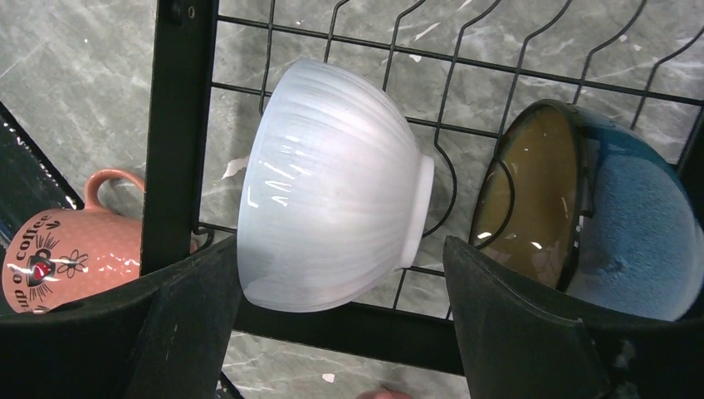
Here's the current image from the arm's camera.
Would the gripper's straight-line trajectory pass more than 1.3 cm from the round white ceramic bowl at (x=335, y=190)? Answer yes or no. yes
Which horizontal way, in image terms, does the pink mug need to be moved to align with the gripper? right
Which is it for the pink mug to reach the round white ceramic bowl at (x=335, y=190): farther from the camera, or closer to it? closer
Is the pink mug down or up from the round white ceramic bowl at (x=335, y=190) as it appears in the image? down
